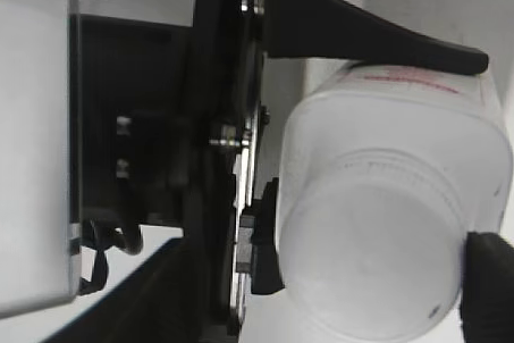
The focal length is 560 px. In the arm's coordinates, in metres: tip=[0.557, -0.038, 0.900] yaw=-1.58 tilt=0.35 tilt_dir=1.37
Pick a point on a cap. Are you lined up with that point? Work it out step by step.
Cap: at (369, 251)
Going straight down, the gripper lands at: (331, 277)
Offset right in the picture ≈ 0.008 m
Offset up in the picture ≈ 0.007 m
Picture right, in the arm's axes = (cos(yaw), sin(yaw)) = (cos(-1.58), sin(-1.58)) = (-0.009, -1.000)
Picture up, in the arm's axes = (-sin(yaw), cos(yaw)) = (1.000, -0.009)
Move = offset right × picture right + offset up × picture up = 0.008 × (-0.009, -1.000) + 0.007 × (1.000, -0.009) = (0.007, -0.008) m
New position = tip + move = (0.557, -0.038) + (0.007, -0.008) = (0.564, -0.046) m
Distance to move = √(0.007² + (-0.008)²) = 0.011 m
Lined up (within 0.02 m)? 0.011 < 0.02, so yes
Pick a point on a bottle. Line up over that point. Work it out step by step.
Bottle: at (426, 108)
Going straight down, the gripper lands at: (331, 277)
Offset right in the picture ≈ 0.013 m
Offset up in the picture ≈ 0.031 m
Picture right, in the arm's axes = (cos(yaw), sin(yaw)) = (cos(-1.58), sin(-1.58)) = (-0.009, -1.000)
Picture up, in the arm's axes = (-sin(yaw), cos(yaw)) = (1.000, -0.009)
Move = offset right × picture right + offset up × picture up = 0.013 × (-0.009, -1.000) + 0.031 × (1.000, -0.009) = (0.031, -0.013) m
New position = tip + move = (0.557, -0.038) + (0.031, -0.013) = (0.588, -0.051) m
Distance to move = √(0.031² + (-0.013)²) = 0.034 m
Lined up before the move (within 0.02 m)? 0.034 ≥ 0.02, so no
